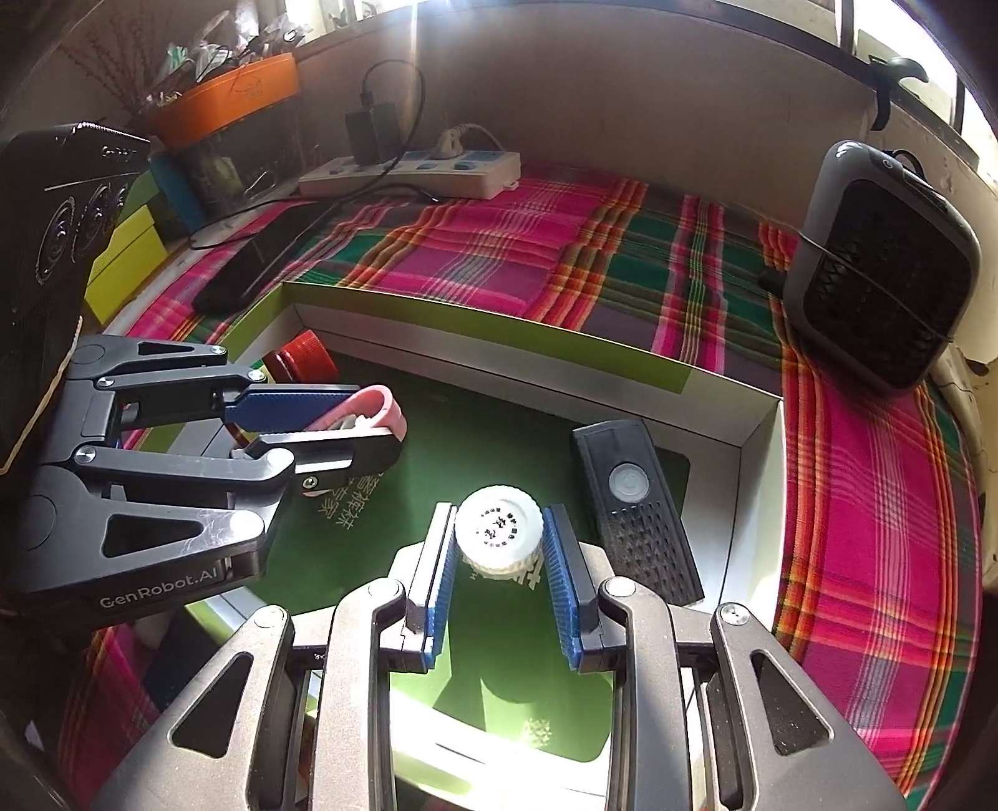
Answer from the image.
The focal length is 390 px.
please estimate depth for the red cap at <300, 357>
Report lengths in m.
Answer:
It's about 0.14 meters away.
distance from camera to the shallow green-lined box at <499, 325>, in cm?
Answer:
Maybe 14 centimeters.
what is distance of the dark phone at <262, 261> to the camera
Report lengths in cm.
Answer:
Around 25 centimeters.
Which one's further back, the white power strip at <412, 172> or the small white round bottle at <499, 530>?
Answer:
Probably the white power strip.
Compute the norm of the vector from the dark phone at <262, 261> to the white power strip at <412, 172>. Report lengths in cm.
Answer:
About 15 centimeters, straight-line.
